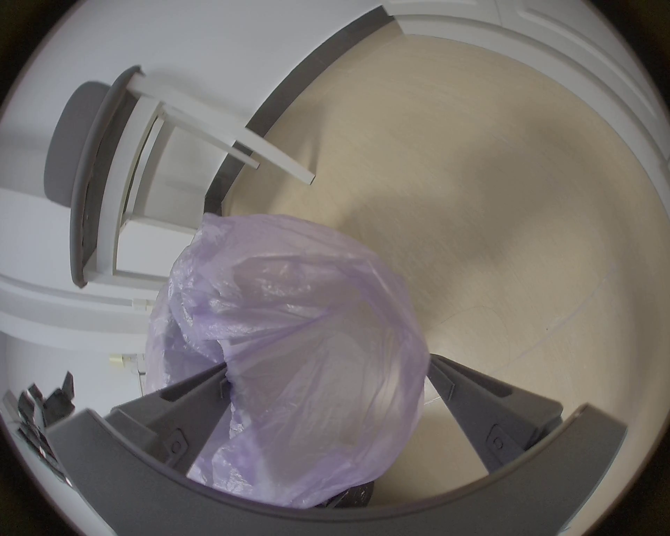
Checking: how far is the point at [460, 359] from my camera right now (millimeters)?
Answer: 196
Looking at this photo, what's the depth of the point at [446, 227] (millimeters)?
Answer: 231
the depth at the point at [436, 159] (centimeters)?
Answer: 24.6
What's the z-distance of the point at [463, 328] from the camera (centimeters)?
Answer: 20.1
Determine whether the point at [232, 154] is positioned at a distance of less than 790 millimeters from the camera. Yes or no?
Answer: Yes.
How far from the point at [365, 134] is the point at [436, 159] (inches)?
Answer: 7.0
